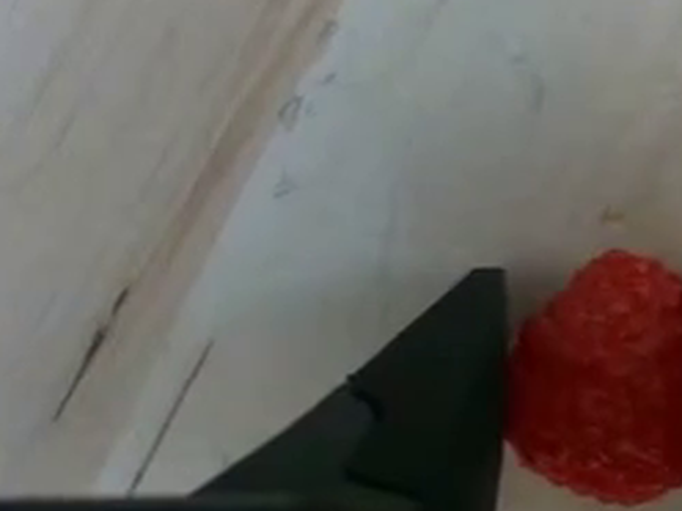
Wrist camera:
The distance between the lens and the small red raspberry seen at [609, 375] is 0.092 metres.
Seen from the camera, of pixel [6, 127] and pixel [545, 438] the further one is pixel [6, 127].
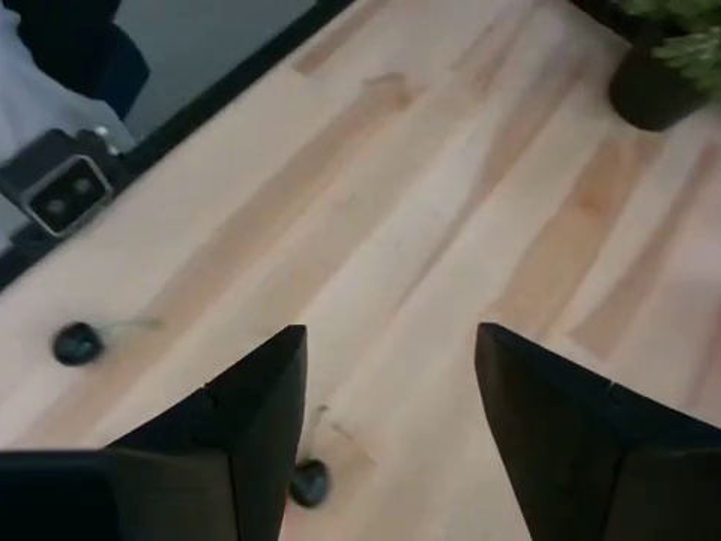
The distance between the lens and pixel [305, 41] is 0.379 metres.
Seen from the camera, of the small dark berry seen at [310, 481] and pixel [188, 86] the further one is pixel [188, 86].
